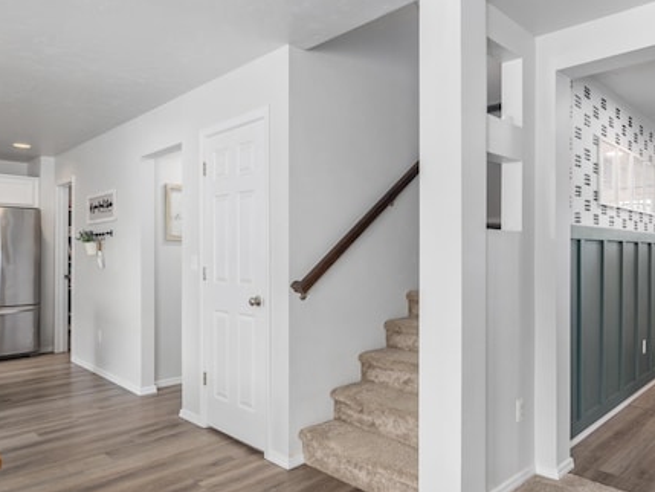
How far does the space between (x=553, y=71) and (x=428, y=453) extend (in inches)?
79.7

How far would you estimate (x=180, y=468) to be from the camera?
2937 mm

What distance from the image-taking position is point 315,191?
119 inches

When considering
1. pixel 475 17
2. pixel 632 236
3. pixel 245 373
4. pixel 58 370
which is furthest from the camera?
pixel 58 370

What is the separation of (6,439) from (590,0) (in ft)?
13.9

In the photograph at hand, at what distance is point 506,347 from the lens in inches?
96.1

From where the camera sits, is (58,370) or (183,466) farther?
(58,370)

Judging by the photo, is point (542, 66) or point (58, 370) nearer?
point (542, 66)

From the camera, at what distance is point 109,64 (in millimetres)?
3351

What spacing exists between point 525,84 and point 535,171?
0.45 m

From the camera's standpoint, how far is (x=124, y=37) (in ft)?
9.61

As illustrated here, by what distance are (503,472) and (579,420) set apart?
3.35ft

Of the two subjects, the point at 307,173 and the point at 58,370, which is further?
the point at 58,370

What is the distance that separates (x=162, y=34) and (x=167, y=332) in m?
2.76

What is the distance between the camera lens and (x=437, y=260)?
2.14m

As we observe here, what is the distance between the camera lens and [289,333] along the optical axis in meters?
2.88

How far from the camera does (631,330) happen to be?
3.87 metres

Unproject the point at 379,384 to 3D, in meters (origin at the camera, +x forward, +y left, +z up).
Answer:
(3.11, -0.32, -0.85)

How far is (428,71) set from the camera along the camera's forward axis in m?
2.19

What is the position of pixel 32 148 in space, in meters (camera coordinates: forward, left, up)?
(5.96, 3.25, 1.07)

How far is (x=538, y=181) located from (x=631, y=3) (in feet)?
2.94

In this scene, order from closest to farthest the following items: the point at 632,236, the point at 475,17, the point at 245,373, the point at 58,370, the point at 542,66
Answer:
the point at 475,17
the point at 542,66
the point at 245,373
the point at 632,236
the point at 58,370

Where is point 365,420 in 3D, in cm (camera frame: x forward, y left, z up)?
(288, -22, -99)
